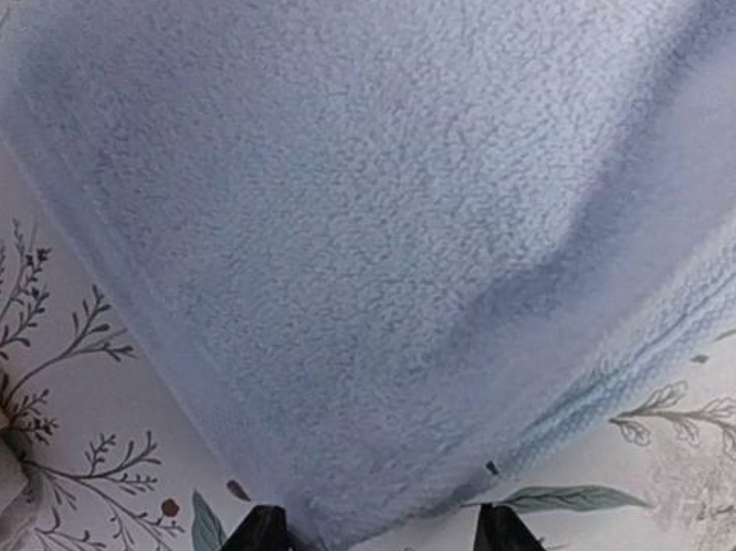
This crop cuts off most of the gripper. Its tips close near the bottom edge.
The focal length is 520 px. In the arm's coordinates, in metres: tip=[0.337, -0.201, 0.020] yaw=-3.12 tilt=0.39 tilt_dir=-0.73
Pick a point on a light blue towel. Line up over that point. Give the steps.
Light blue towel: pixel (409, 177)
Where the gripper would land: (400, 490)
Error right in the image ≈ 0.001 m
Error up in the image ≈ 0.066 m
Image right, in the arm's axes = (cos(yaw), sin(yaw)) = (cos(-3.12), sin(-3.12)) = (-1.000, -0.022)
Image up, in the arm's axes = (-sin(yaw), cos(yaw)) = (0.022, -1.000)
Move = error right × image right + error up × image up = 0.001 × (-1.000, -0.022) + 0.066 × (0.022, -1.000) = (0.000, -0.066) m
Goal = tip + move = (0.337, -0.201) + (0.000, -0.066) = (0.337, -0.267) m
Distance to move = √(0.000² + (-0.066)²) = 0.066 m
Lined up before the move (within 0.02 m)? 0.066 ≥ 0.02, so no
